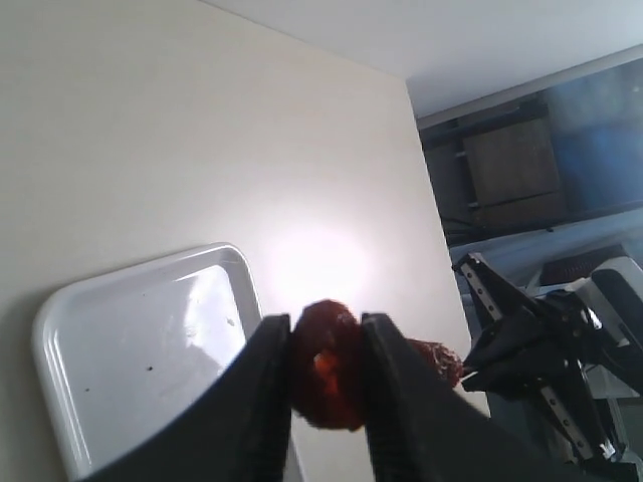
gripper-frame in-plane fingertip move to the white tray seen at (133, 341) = left by 12.4cm; down by 11.9cm
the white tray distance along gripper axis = 17.8cm
